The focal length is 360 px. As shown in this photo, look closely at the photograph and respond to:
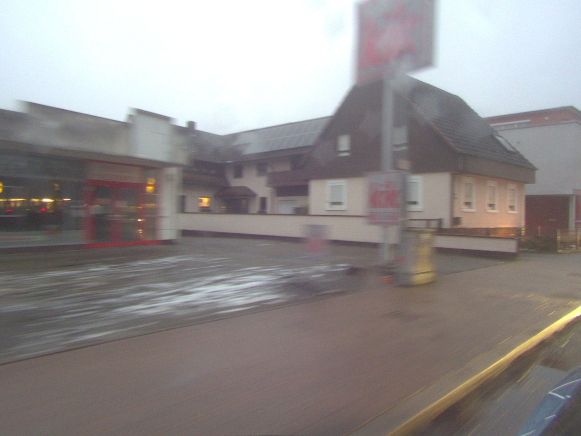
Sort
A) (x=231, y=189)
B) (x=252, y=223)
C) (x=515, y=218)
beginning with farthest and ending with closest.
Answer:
(x=231, y=189) > (x=515, y=218) > (x=252, y=223)

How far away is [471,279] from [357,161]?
39.8 ft

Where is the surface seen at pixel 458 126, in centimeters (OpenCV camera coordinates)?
(842, -444, 1854)

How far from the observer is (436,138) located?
17.8 meters

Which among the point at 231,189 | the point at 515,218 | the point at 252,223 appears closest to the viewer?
the point at 252,223

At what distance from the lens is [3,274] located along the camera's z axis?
746 cm

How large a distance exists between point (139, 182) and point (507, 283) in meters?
12.1

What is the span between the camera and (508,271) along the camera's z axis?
9.52 meters

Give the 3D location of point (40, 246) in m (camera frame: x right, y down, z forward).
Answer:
(-7.91, 0.88, 10.97)

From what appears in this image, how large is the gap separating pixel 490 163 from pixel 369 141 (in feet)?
19.0

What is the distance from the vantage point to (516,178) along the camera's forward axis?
68.7 ft

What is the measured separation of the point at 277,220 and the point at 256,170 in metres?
11.7

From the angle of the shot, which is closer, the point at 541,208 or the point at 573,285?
the point at 573,285

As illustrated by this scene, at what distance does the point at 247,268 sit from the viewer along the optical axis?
8.86 m

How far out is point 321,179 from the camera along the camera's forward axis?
2099cm

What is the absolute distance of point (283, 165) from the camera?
27576 millimetres

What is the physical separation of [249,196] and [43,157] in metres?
18.7

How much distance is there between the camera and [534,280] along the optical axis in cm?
844

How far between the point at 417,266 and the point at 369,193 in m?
2.28

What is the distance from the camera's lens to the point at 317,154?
69.1 feet

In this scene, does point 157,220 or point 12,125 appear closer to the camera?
point 12,125

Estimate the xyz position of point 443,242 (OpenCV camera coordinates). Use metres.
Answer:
(5.96, 0.92, 14.46)

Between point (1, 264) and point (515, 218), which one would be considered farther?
point (515, 218)
